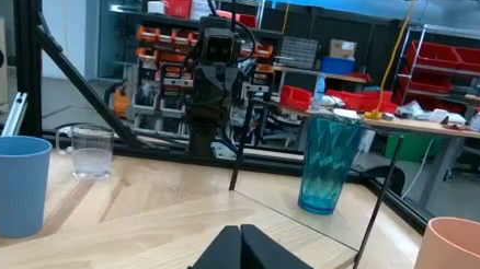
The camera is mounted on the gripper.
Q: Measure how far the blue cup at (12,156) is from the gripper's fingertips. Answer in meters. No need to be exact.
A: 0.34 m.
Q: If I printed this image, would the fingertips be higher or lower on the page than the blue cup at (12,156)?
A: Lower.
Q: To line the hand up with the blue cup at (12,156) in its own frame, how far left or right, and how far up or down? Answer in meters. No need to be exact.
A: 0.21 m left, then 0.05 m down.
